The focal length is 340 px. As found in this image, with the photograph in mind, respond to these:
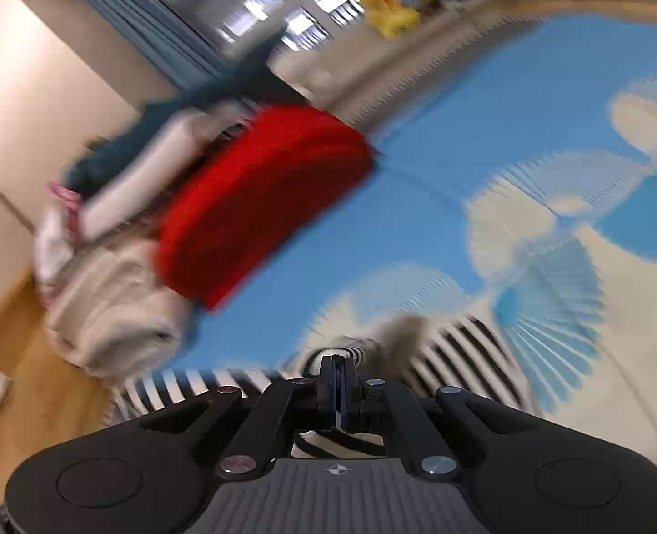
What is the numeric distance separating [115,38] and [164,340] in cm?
154.4

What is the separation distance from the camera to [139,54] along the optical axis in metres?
1.320

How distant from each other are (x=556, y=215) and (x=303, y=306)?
1.369 ft

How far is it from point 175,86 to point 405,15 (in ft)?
3.836

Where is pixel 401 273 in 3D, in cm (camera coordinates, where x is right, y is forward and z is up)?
(10.1, 46.3, -0.8)

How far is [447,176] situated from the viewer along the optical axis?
1.739 ft

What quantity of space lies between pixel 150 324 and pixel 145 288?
0.331ft

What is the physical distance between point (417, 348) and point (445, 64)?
100.7 cm

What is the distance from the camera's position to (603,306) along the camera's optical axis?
0.229 meters

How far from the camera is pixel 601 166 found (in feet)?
1.016

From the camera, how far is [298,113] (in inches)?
29.37

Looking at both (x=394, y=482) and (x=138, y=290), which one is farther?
(x=138, y=290)

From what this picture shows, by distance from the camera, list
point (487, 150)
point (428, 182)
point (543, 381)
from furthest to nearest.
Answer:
point (428, 182) → point (487, 150) → point (543, 381)

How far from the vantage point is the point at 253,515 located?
0.042m

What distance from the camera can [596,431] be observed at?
17.4 cm

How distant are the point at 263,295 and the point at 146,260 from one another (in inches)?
14.12

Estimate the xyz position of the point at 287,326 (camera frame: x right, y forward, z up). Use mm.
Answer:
(-71, 577, -101)

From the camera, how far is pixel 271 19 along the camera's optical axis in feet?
5.128

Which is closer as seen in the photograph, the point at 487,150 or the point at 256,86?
the point at 487,150

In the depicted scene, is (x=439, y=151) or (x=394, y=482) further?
(x=439, y=151)

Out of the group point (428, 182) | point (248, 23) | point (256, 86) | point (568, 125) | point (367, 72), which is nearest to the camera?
point (568, 125)

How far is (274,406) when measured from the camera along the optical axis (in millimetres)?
81

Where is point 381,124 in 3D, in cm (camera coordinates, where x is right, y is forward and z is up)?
(14.8, 90.6, 40.8)
